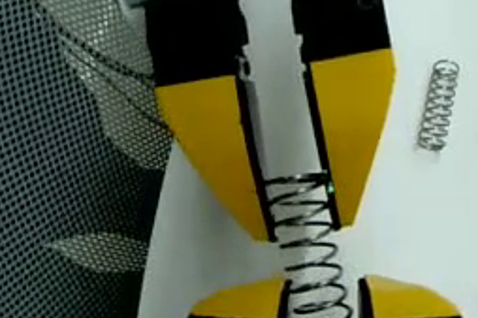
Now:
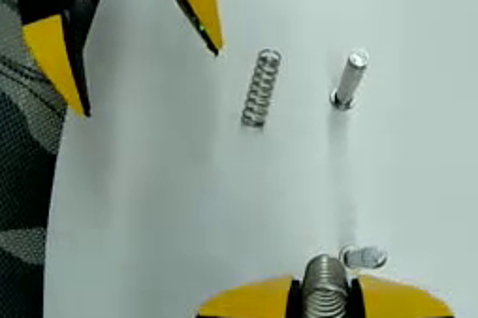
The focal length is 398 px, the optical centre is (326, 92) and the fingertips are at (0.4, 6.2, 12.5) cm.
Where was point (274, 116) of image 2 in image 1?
[453, 139]
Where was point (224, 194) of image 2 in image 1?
[396, 229]
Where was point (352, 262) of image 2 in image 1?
out of view
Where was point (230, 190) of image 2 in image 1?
[403, 225]
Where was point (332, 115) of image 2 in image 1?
out of view
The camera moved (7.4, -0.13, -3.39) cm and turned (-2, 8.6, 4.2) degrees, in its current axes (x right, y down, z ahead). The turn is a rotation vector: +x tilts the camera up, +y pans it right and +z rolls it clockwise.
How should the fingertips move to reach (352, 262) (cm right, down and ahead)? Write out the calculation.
Same point in image 1: out of view, so can't triangulate
Estimated depth ≈ 20.0 cm
Right of the camera ≈ 1.4 cm
Down from the camera ≈ 9.2 cm
Offset = (right, down, depth) - fingertips = (1.4, 9.2, 20.0) - (0.4, 6.2, 12.5) = (1.0, 3.0, 7.5) cm
Between the fingers? no
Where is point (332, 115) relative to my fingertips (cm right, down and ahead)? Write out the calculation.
Same point in image 1: out of view, so can't triangulate
Estimated depth ≈ 26.3 cm
Right of the camera = (x - centre x) * depth / focal length = (332 - 326) * 26.3 / 398 = 0.4 cm
Down from the camera = (y - centre y) * depth / focal length = (115 - 92) * 26.3 / 398 = 1.5 cm
Offset = (right, down, depth) - fingertips = (0.4, 1.5, 26.3) - (0.4, 6.2, 12.5) = (0.0, -4.7, 13.8) cm
Between the fingers? no
